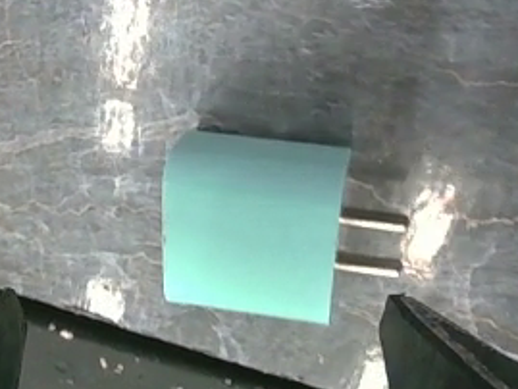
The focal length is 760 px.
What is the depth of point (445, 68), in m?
0.17
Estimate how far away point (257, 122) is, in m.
0.19
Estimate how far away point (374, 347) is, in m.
0.21
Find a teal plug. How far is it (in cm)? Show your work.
Position in the image: (257, 212)
Edges: (270, 314), (293, 143)
Size in the image = sqrt((293 - 270)^2 + (314 - 143)^2) = 173 px
Actual size ≈ 4.2 cm
Distance from the camera = focal length * actual size / size in the image = 760 * 4.2 / 173 = 18.5 cm
